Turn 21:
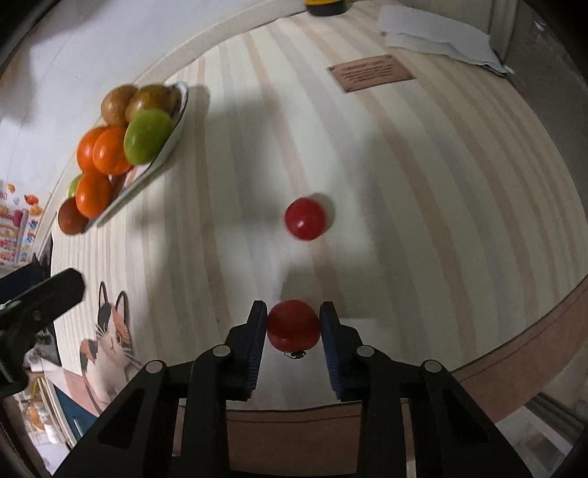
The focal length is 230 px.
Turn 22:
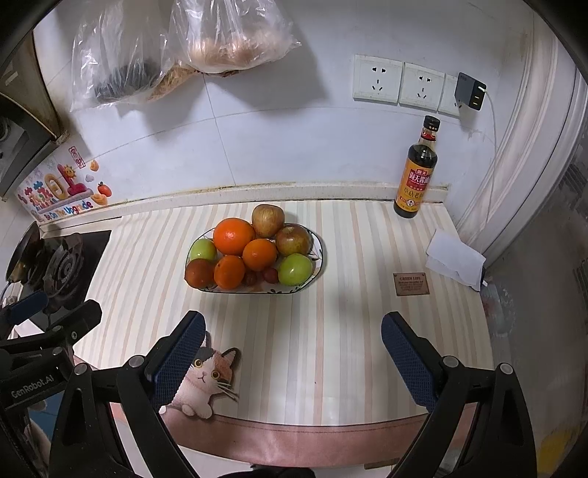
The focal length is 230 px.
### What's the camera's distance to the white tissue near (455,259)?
It's 15.5in away.

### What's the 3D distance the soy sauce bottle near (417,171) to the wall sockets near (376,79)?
Close to 7.6in.

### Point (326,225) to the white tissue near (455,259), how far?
It's about 11.8in.

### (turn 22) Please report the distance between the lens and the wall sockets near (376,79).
11.4in, roughly.

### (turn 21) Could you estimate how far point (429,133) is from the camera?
Depth: 5.1in.

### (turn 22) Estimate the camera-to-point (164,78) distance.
That's 9.8in.

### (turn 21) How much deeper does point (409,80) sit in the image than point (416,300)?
by 0.8in

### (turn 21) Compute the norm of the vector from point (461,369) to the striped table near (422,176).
5.2in

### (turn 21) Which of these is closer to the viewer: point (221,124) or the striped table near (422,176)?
The striped table near (422,176) is in front.

